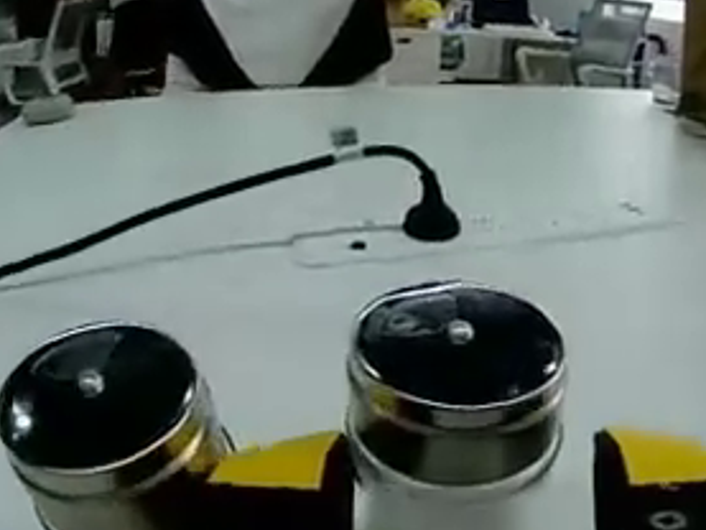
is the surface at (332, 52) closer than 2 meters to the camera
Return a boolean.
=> True
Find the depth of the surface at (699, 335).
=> Maybe 0.227 meters.
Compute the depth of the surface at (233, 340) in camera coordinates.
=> About 0.248 meters from the camera.
